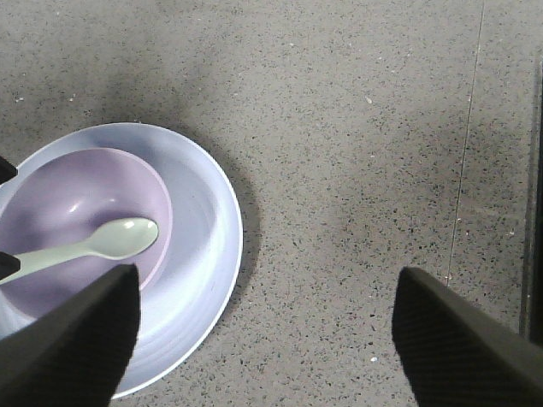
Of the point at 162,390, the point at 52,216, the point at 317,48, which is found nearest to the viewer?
the point at 162,390

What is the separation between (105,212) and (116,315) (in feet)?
0.92

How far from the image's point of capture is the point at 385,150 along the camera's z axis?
37.8 cm

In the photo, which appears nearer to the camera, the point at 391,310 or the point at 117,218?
the point at 391,310

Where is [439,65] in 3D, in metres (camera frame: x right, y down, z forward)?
(0.162, -0.134, 0.412)

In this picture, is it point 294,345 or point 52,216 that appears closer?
point 294,345

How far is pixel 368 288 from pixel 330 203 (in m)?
0.08

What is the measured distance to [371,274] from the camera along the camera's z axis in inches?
13.21

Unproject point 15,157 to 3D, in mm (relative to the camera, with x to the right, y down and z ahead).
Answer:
(-243, -44, 409)

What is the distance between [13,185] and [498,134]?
42.4 cm

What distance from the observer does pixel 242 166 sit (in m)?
0.38

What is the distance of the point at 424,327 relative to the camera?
10.4cm

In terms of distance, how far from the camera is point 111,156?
330 mm

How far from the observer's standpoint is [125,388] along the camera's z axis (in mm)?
297

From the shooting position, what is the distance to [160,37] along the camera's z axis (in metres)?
0.46

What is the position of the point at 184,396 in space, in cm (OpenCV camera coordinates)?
(-6.2, 13.8, 31.3)

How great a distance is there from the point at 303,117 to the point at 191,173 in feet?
0.39

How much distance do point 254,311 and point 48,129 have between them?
27.2 centimetres

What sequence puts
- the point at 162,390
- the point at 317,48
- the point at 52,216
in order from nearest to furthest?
the point at 162,390
the point at 52,216
the point at 317,48

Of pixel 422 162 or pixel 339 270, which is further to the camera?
pixel 422 162

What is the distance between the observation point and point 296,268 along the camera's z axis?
342mm

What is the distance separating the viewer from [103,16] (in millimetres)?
480

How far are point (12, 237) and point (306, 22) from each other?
34.1 cm
